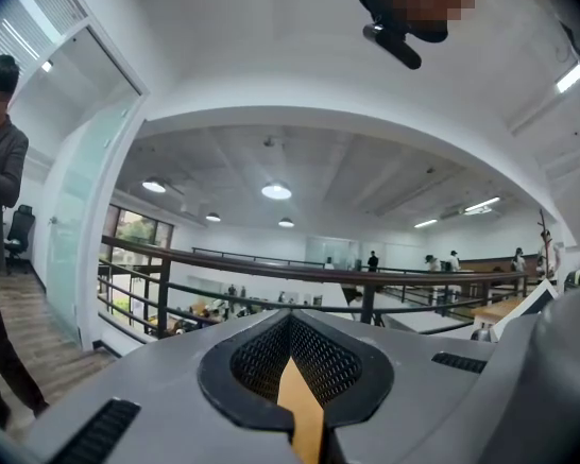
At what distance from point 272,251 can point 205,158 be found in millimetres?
3822

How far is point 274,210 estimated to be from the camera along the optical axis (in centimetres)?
601.2

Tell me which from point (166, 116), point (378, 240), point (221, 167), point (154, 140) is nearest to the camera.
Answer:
point (166, 116)

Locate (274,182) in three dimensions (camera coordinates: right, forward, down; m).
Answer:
(-0.244, 2.493, -0.798)

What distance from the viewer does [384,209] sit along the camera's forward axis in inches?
216.38

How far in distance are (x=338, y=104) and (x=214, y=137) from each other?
9.523 ft

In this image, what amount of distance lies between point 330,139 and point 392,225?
477.1 centimetres

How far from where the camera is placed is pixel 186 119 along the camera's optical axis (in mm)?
1088

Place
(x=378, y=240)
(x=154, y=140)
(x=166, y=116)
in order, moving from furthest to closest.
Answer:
(x=378, y=240), (x=154, y=140), (x=166, y=116)

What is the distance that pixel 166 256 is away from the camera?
885 mm

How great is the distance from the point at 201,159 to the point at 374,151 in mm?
4114

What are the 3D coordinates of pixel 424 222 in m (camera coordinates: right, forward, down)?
(5.439, 5.447, -0.381)

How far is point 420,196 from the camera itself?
164.10 inches

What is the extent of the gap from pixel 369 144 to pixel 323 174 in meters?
1.47

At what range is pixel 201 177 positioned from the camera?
14.577 ft

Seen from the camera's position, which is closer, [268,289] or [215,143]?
[215,143]

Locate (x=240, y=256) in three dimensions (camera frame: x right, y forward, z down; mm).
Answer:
(-1850, 5846, 922)

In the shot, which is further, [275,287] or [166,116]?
[275,287]

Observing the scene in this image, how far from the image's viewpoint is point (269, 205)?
19.623 ft

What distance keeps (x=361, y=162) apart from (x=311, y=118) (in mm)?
2948

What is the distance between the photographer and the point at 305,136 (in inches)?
113.14

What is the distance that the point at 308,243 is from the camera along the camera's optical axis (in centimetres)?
611.3

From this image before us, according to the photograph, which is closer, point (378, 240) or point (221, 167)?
point (221, 167)
